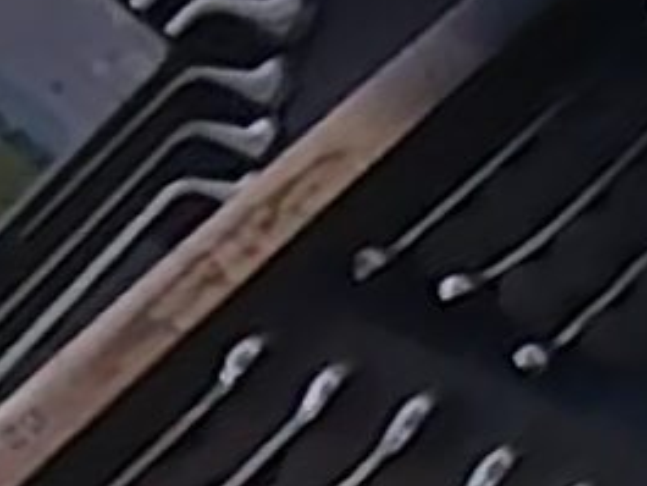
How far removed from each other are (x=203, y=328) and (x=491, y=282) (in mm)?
88

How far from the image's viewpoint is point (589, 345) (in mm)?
550

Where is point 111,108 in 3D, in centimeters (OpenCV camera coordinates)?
(-6.3, -4.0, 57.1)

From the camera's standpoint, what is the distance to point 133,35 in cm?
58.2

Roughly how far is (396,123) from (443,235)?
0.037 m

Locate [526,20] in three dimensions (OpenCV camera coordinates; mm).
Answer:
(64, -70, 587)

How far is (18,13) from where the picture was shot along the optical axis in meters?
0.578

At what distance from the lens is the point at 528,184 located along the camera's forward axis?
0.568 meters

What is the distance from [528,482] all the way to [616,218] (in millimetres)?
88

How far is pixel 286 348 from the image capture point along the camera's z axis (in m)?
0.540

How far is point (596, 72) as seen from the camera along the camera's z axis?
1.909 ft

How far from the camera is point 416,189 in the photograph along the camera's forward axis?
563mm

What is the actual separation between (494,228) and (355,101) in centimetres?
5.7

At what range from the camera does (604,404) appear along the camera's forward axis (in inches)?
21.40

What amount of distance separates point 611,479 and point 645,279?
0.211ft

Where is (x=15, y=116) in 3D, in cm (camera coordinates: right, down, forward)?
(-9.0, -3.7, 56.4)

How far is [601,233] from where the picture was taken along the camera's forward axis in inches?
22.13

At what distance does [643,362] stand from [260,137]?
0.445ft
